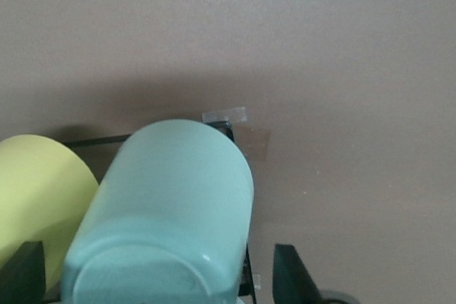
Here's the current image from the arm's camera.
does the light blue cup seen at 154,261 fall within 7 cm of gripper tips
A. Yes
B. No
A
